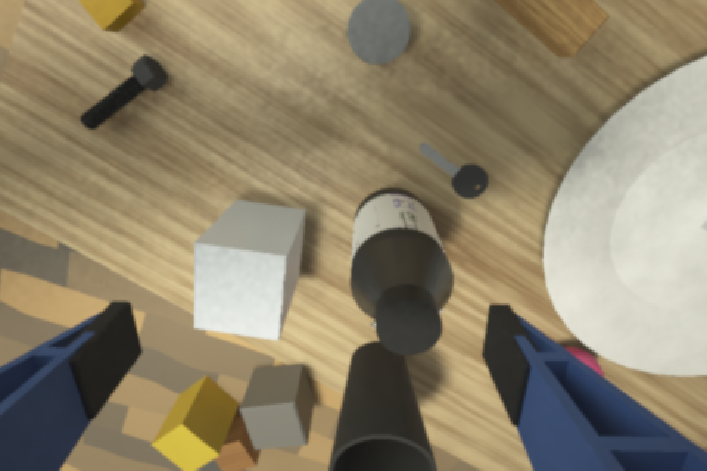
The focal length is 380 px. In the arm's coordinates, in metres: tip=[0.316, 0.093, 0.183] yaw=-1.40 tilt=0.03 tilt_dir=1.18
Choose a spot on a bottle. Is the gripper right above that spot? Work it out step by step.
Bottle: pixel (399, 271)
Going straight down, the gripper lands at: (342, 173)
Gap right in the image ~ 0.033 m
Gap up in the image ~ -0.021 m
Image right, in the arm's axes = (cos(yaw), sin(yaw)) = (cos(-1.40), sin(-1.40)) = (0.170, -0.985)
Image up, in the arm's axes = (-sin(yaw), cos(yaw)) = (0.985, 0.170)
Move = gap right * image right + gap up * image up = 0.033 * (0.170, -0.985) + (-0.021) * (0.985, 0.170) = (-0.015, -0.036) m
Goal = tip + move = (0.316, 0.093) + (-0.015, -0.036) = (0.301, 0.057) m
Length of the move = sqrt((-0.015)**2 + (-0.036)**2) = 0.039 m
Lined up (within 0.02 m)? 0.039 >= 0.02, so no
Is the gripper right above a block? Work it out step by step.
Block: pixel (248, 270)
Going straight down, the gripper lands at: (342, 173)
Gap right in the image ~ -0.051 m
Gap up in the image ~ -0.036 m
Image right, in the arm's axes = (cos(yaw), sin(yaw)) = (cos(-1.40), sin(-1.40)) = (0.170, -0.985)
Image up, in the arm's axes = (-sin(yaw), cos(yaw)) = (0.985, 0.170)
Move = gap right * image right + gap up * image up = -0.051 * (0.170, -0.985) + (-0.036) * (0.985, 0.170) = (-0.044, 0.044) m
Goal = tip + move = (0.316, 0.093) + (-0.044, 0.044) = (0.272, 0.137) m
Length of the move = sqrt((-0.044)**2 + 0.044**2) = 0.062 m
Lined up (within 0.02 m)? 0.062 >= 0.02, so no
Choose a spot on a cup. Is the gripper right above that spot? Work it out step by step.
Cup: pixel (380, 415)
Going straight down, the gripper lands at: (342, 173)
Gap right in the image ~ 0.027 m
Gap up in the image ~ -0.138 m
Image right, in the arm's axes = (cos(yaw), sin(yaw)) = (cos(-1.40), sin(-1.40)) = (0.170, -0.985)
Image up, in the arm's axes = (-sin(yaw), cos(yaw)) = (0.985, 0.170)
Move = gap right * image right + gap up * image up = 0.027 * (0.170, -0.985) + (-0.138) * (0.985, 0.170) = (-0.131, -0.050) m
Goal = tip + move = (0.316, 0.093) + (-0.131, -0.050) = (0.185, 0.043) m
Length of the move = sqrt((-0.131)**2 + (-0.050)**2) = 0.140 m
Lined up (within 0.02 m)? 0.140 >= 0.02, so no
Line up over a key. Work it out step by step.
Key: pixel (460, 174)
Going straight down, the gripper lands at: (342, 173)
Gap right in the image ~ 0.083 m
Gap up in the image ~ 0.001 m
Image right, in the arm's axes = (cos(yaw), sin(yaw)) = (cos(-1.40), sin(-1.40)) = (0.170, -0.985)
Image up, in the arm's axes = (-sin(yaw), cos(yaw)) = (0.985, 0.170)
Move = gap right * image right + gap up * image up = 0.083 * (0.170, -0.985) + 0.001 * (0.985, 0.170) = (0.015, -0.082) m
Goal = tip + move = (0.316, 0.093) + (0.015, -0.082) = (0.331, 0.011) m
Length of the move = sqrt(0.015**2 + (-0.082)**2) = 0.083 m
Lined up before moving (within 0.02 m)? 0.083 >= 0.02, so no
